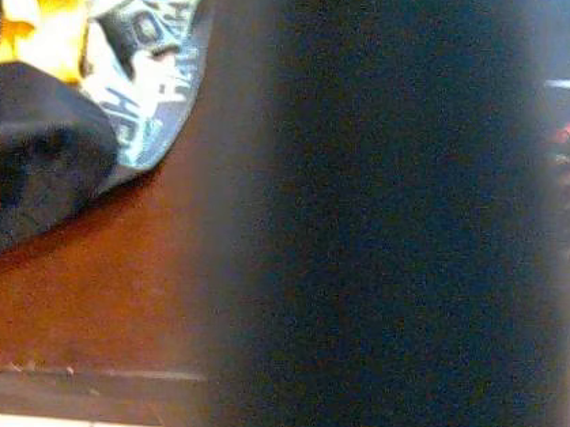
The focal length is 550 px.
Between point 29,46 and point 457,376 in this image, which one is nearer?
point 457,376

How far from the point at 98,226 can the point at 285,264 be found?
0.165 m

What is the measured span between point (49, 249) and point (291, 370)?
0.183 meters

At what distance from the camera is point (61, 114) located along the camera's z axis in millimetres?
260

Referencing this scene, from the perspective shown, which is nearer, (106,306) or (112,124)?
(106,306)

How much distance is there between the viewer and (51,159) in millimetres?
252

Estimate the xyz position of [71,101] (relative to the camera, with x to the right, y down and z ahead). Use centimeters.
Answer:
(-10.4, -5.4, 27.4)

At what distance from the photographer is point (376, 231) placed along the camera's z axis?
4.79 inches

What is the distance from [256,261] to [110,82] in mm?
238

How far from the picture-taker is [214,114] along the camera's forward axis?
0.316 meters

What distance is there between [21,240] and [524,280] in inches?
8.42

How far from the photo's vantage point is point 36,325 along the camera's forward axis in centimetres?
22.1

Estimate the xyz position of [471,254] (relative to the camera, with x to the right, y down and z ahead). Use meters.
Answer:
(0.043, 0.010, 0.125)

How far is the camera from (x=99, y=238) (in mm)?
254

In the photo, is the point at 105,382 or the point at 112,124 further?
the point at 112,124

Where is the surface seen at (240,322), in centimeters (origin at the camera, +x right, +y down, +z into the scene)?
(-0.9, 2.3, 11.4)

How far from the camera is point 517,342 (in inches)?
5.15

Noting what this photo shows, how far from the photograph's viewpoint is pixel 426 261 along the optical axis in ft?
0.389

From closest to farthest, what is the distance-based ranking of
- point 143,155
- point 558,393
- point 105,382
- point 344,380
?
point 344,380
point 558,393
point 105,382
point 143,155

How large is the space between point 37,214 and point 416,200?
0.191 m

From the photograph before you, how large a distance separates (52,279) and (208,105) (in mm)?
138

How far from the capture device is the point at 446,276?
0.118 metres

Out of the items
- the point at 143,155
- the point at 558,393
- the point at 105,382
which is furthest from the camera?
the point at 143,155
